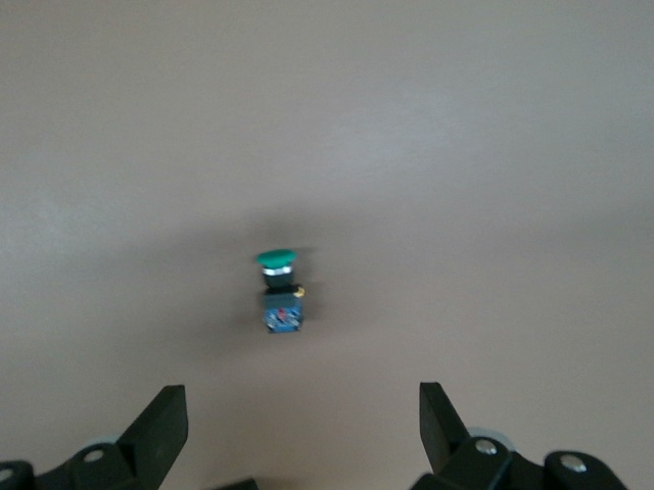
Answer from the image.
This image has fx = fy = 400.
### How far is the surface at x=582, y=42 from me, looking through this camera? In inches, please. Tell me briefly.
Maybe 14.4 inches.

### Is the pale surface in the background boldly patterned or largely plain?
The pale surface is largely plain, with only soft shadows and faint variations in brightness.

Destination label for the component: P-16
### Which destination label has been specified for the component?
The specified destination label is P-16.

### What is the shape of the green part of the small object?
Round and flattened, like a mushroom cap.

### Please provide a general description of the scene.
A small object with a green cap, a dark middle section and a blue end rests on a plain, pale surface. Black gripper parts with visible metallic fasteners extend into view along the lower edge of the photo. The lighting is soft, and diffuse shadows surround the object.

